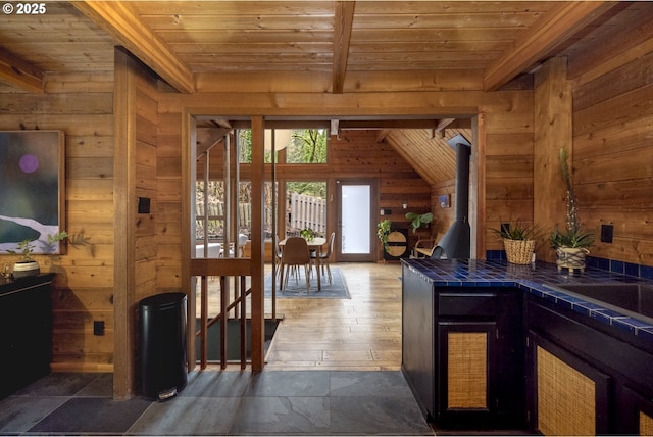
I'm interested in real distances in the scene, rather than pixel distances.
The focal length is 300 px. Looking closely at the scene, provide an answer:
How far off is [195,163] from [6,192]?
1400 mm

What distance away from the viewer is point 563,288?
4.96 ft

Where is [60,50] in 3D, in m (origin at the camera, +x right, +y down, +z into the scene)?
(-1.80, -1.14, 2.02)

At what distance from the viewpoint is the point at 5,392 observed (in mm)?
2008

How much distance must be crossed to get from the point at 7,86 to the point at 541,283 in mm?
3903

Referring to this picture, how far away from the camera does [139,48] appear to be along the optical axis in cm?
167

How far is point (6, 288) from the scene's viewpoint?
1985 millimetres

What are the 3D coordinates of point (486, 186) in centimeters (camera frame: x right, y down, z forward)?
(122, -24, 228)

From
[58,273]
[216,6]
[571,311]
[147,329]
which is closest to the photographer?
[571,311]

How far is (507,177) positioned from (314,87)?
5.34 feet

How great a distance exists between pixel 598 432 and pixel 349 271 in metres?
5.31

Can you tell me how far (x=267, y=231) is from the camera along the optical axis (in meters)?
7.93

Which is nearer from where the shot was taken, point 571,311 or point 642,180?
point 571,311

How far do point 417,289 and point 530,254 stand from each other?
0.85 meters

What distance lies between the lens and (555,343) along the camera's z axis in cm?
139

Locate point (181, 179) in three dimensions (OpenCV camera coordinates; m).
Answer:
(-1.14, -0.31, 2.34)

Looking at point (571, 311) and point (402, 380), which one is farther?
point (402, 380)

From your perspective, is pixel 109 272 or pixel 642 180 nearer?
pixel 642 180

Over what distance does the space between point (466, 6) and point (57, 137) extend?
2.92 meters

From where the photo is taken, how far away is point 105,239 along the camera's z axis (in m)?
2.33

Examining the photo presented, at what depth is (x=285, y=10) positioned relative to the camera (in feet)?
5.18

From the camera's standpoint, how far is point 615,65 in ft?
5.75

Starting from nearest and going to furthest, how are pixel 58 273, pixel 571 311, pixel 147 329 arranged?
pixel 571 311 < pixel 147 329 < pixel 58 273
